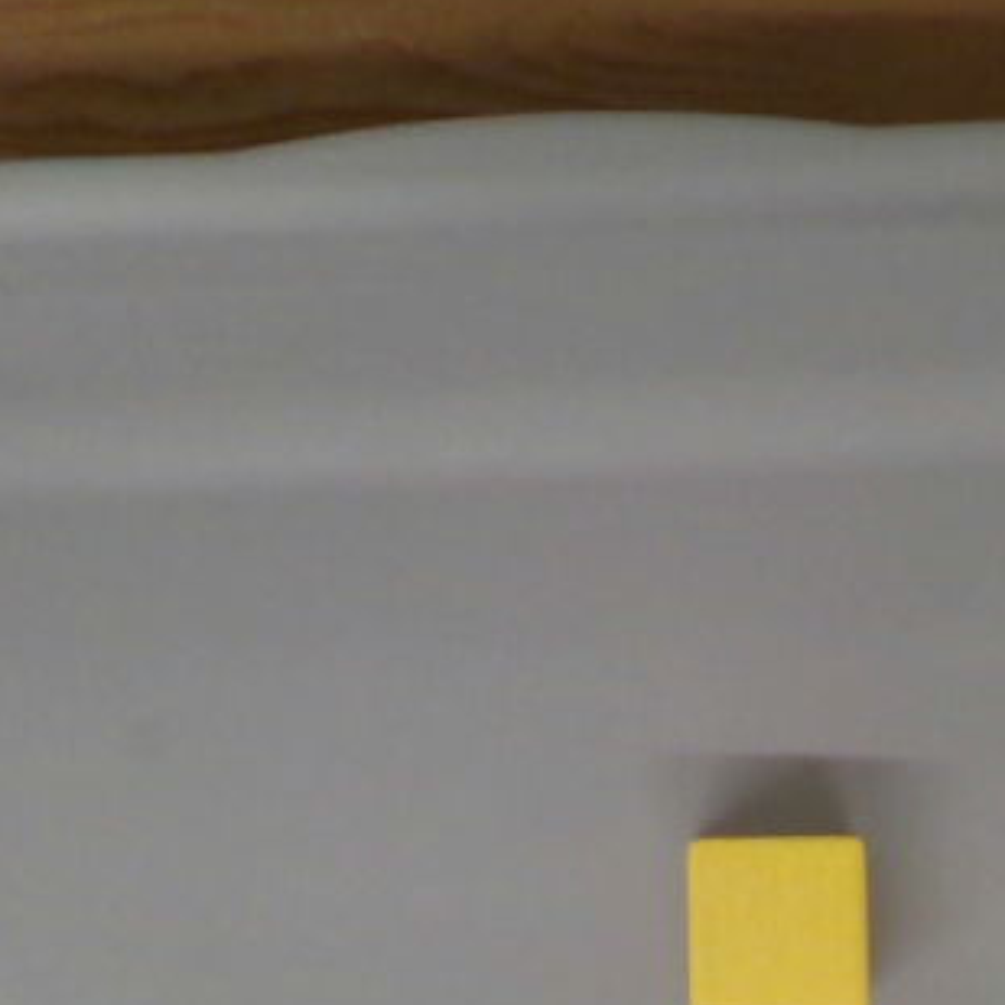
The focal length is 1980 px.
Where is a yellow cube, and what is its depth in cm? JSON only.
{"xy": [782, 918], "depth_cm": 49.0}
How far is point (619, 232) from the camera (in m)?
0.51
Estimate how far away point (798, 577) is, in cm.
53.6
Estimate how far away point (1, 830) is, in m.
0.54
